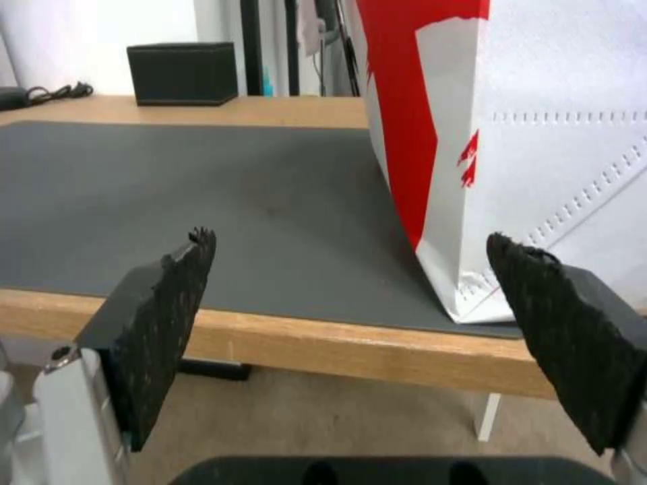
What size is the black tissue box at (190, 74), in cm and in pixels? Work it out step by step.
Actual size ≈ 22.9 cm
Edges: (132, 76), (236, 73)
Size in pixels = √((236 - 132)² + (76 - 73)²) = 104 px
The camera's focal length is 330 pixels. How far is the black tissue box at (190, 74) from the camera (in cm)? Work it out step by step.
Distance = focal length · actual size / size in pixels = 330 · 22.9 / 104 = 72.7 cm
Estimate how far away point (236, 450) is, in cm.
97.6
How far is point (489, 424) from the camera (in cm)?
99.9
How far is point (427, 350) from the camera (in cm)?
22.2
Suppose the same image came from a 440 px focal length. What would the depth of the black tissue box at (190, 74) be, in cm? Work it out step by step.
Distance = focal length · actual size / size in pixels = 440 · 22.9 / 104 = 96.9 cm
